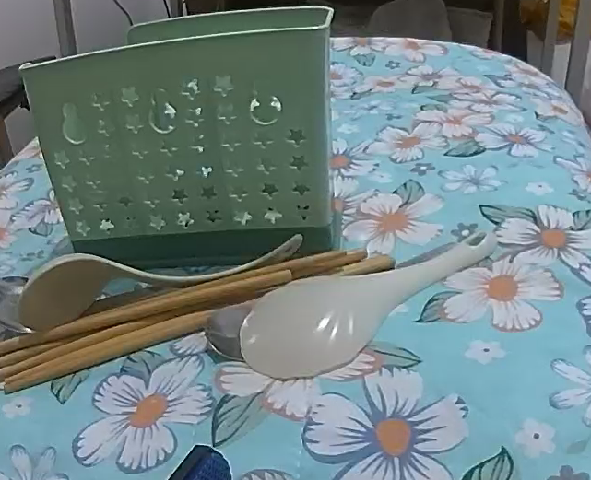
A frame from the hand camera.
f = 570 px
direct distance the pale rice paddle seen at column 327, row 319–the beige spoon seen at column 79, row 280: 146 millimeters.
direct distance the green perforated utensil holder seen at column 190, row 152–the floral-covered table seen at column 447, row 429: 206 millimeters.
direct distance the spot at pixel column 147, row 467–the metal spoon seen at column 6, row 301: 148 millimeters.
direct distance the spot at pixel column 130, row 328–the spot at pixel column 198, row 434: 87 millimeters.
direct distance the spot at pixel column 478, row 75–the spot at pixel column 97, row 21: 1865 millimeters.
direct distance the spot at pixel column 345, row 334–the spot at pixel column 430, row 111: 296 millimeters.
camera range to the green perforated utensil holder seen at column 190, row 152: 323 millimeters.
